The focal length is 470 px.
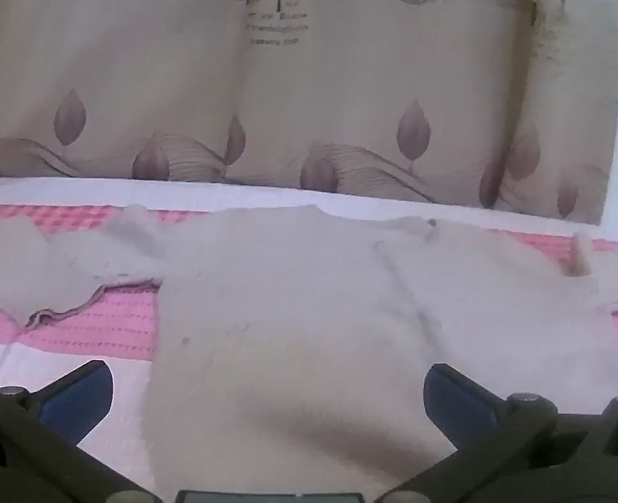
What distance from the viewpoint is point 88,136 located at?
1.971 feet

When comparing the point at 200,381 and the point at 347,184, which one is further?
the point at 347,184

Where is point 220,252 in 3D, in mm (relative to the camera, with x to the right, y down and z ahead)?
(-84, 1, 439)

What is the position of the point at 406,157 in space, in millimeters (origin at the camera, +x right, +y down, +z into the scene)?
(140, -132, 649)

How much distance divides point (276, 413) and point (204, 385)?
5.1cm

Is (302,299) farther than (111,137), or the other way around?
(111,137)

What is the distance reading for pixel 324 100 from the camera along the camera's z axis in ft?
1.964

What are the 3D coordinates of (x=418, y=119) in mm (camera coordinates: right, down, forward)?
(153, -181, 622)

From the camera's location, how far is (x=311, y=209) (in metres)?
0.526

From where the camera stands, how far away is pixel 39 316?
1.098 feet

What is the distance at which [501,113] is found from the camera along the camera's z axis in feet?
2.032

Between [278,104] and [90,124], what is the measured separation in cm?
26.8

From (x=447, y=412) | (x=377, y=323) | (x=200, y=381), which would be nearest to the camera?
(x=447, y=412)

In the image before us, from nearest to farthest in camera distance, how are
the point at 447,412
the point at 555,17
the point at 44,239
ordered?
the point at 447,412, the point at 44,239, the point at 555,17

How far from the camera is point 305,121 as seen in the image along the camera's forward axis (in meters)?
0.609

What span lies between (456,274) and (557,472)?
0.348m

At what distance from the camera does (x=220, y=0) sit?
524mm

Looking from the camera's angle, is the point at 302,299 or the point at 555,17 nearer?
the point at 302,299

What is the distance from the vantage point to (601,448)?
0.069m

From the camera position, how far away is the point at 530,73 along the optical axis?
586 mm

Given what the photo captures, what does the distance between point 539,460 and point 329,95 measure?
0.571 metres

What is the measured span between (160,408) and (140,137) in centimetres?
45.3

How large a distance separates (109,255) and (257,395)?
229mm
